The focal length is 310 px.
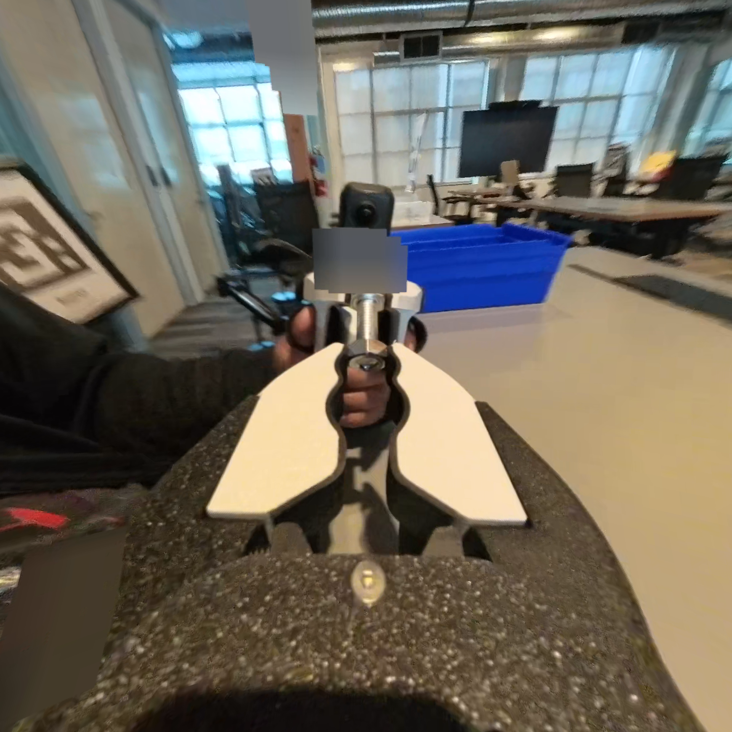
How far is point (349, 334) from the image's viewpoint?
15.1cm

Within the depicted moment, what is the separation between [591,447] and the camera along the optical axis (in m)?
0.249

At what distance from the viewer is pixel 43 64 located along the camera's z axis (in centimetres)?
176.4

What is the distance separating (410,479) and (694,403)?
14.32 inches

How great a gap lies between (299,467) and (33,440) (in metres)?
0.219

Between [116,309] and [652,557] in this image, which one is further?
[116,309]

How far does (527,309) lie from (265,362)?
1.390 ft

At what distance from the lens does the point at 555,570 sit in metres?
0.054

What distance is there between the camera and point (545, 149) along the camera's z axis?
475.5 cm

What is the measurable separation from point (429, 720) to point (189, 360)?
0.346 m

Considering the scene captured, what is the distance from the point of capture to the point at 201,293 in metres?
3.223

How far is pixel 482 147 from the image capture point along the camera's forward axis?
4746 mm

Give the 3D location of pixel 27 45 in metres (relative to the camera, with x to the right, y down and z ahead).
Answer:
(-1.850, -1.750, 1.679)

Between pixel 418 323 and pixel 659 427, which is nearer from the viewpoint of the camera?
pixel 418 323

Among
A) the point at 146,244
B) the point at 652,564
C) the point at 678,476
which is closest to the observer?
the point at 652,564

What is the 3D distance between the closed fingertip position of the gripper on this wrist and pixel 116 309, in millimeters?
784

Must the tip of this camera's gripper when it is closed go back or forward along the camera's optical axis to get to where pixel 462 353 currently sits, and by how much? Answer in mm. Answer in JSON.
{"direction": "forward", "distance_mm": 245}

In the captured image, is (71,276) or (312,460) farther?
(71,276)

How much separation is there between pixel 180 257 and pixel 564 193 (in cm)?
416.3

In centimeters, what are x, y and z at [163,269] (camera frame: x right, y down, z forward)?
(-179.7, -85.7, 272.3)

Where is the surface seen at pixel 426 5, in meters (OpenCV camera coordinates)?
(0.719, -4.311, 3.677)

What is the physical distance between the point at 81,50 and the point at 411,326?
339.1cm

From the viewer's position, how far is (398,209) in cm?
196.3

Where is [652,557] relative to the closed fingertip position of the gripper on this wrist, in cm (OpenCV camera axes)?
(16.6, 12.1, 3.4)

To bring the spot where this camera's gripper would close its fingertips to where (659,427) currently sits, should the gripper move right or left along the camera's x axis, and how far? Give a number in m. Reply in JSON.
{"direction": "right", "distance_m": 0.250}

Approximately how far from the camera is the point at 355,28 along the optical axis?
12.573 ft

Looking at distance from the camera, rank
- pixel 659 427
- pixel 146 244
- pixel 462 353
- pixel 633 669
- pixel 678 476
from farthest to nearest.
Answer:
1. pixel 146 244
2. pixel 462 353
3. pixel 659 427
4. pixel 678 476
5. pixel 633 669
